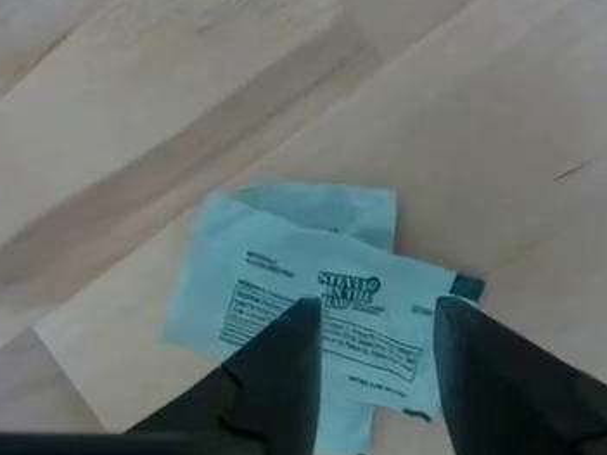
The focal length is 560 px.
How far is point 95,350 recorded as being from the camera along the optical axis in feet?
0.430

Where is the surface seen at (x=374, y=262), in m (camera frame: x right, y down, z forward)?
(0.015, 0.007, 0.117)

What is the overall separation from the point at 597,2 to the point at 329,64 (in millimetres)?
52

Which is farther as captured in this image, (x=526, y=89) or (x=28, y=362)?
(x=28, y=362)

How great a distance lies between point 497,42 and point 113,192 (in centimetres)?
8.7

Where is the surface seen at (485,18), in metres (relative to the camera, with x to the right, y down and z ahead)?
(0.036, -0.041, 0.109)

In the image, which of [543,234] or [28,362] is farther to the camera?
[28,362]

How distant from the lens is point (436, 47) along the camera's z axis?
111 millimetres

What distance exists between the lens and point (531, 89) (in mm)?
109

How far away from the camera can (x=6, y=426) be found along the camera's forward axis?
0.452 feet

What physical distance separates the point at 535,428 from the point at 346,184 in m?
0.066

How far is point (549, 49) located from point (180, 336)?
0.098 meters

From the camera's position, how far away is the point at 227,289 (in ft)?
0.404

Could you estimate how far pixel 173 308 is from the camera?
126 mm

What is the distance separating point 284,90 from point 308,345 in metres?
0.055

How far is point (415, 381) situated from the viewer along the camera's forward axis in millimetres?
120

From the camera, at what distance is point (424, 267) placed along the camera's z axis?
116mm

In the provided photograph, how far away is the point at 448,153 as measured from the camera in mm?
113

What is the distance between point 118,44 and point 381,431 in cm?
10.2

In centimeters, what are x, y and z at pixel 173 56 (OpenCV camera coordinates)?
(-2.7, -3.6, 11.9)
